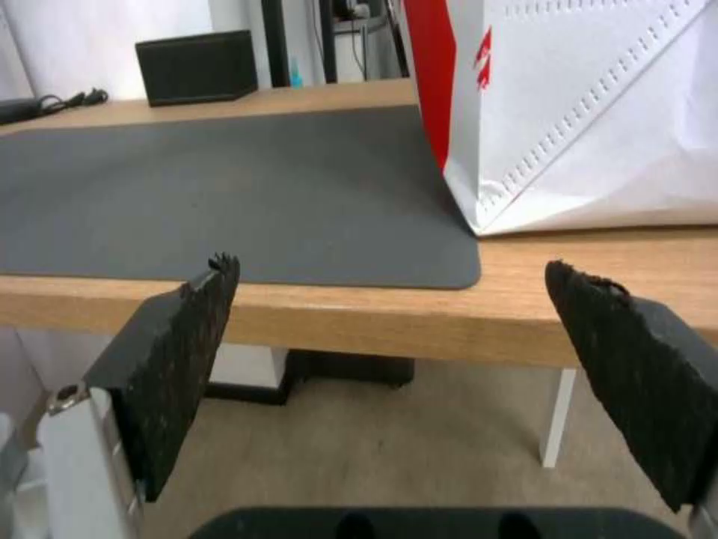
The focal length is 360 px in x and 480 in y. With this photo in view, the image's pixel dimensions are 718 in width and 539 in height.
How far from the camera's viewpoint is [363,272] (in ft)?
0.719

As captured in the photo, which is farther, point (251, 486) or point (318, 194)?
point (251, 486)

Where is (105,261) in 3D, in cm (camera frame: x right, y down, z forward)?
(-18.5, -0.5, 26.3)

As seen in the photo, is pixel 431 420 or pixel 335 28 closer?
pixel 431 420

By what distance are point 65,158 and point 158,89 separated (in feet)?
1.061

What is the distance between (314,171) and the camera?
36.0 centimetres

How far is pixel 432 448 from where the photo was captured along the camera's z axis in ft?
3.481

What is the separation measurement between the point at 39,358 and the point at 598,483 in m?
1.863

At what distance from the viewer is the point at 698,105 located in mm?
189

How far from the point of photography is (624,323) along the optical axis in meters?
0.091

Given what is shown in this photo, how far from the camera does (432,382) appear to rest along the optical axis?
124.0 centimetres

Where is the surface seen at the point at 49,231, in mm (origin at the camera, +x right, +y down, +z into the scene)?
(-267, -25, 311)

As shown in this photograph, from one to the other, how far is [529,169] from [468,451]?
959mm

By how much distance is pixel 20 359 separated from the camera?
1.322 meters

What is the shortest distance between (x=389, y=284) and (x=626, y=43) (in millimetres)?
154

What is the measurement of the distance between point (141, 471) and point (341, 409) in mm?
1157

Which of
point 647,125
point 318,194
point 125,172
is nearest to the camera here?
point 647,125

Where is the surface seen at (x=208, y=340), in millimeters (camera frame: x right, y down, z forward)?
(-44, 15, 105)

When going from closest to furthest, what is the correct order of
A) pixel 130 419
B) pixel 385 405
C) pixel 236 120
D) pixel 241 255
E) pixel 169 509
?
pixel 130 419, pixel 241 255, pixel 236 120, pixel 169 509, pixel 385 405

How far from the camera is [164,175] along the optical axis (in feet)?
1.302

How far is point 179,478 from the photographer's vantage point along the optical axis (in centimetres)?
105.8

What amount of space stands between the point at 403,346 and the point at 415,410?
102.0cm
